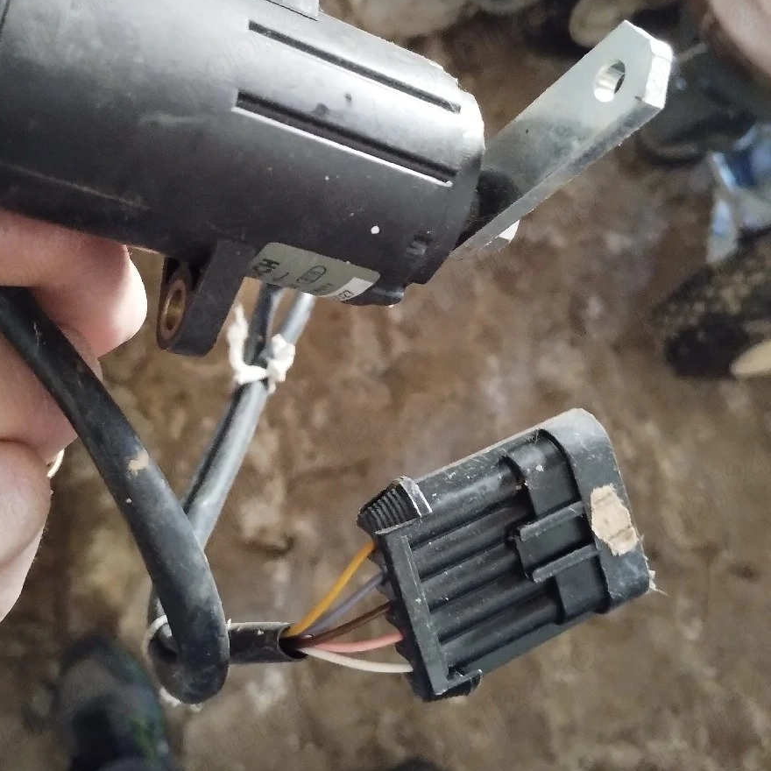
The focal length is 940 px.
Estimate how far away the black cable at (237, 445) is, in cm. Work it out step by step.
Edges: (302, 293), (147, 640)
True span ≈ 10.3 cm
Span in the image = √((302 - 147)² + (640 - 293)²) = 380 px
Depth = focal length × true span / span in the image = 940 × 10.3 / 380 = 25.5 cm
